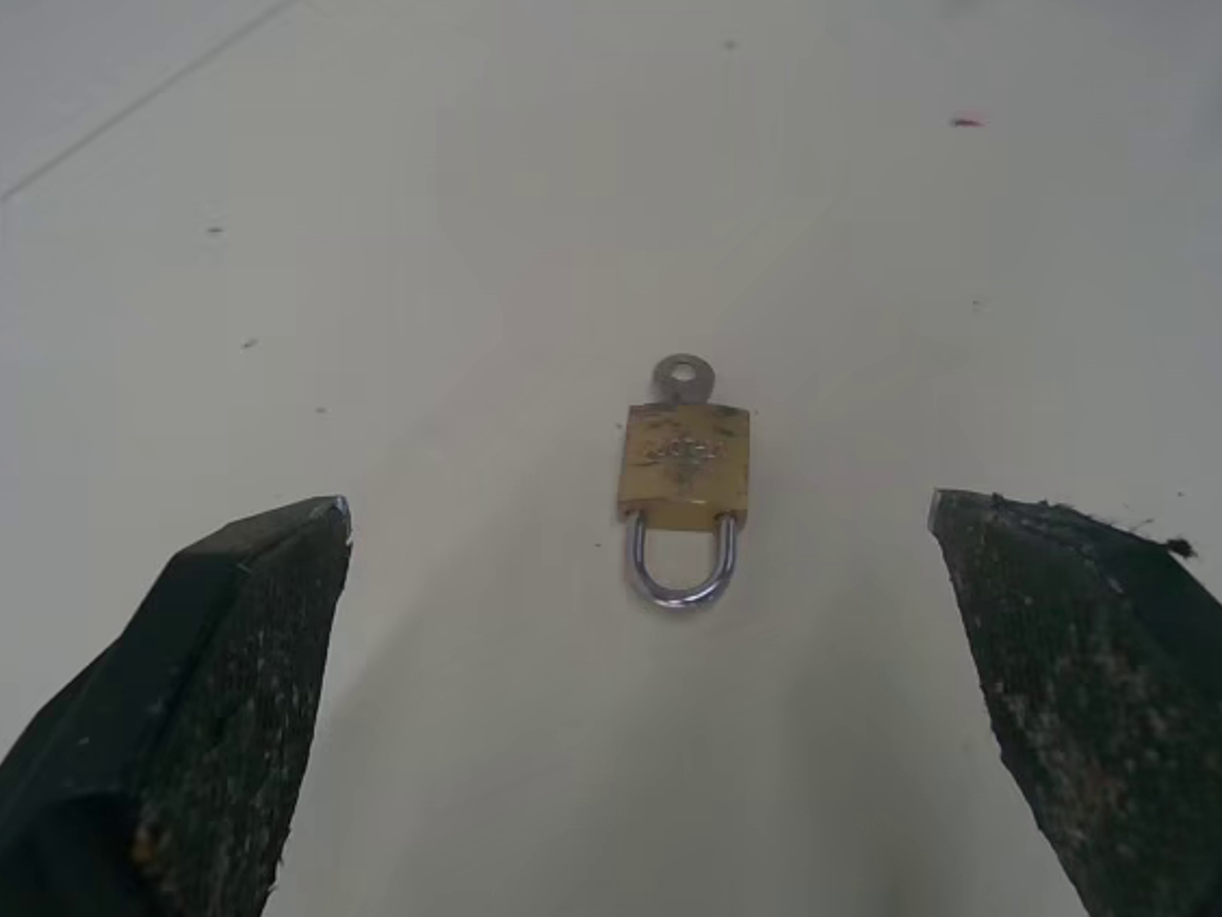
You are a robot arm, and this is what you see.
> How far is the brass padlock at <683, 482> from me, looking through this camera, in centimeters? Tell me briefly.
Looking through the camera, the brass padlock at <683, 482> is about 15.7 cm away.
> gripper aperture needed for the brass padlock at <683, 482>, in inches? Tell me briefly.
The true width of the brass padlock at <683, 482> is 0.9 in.
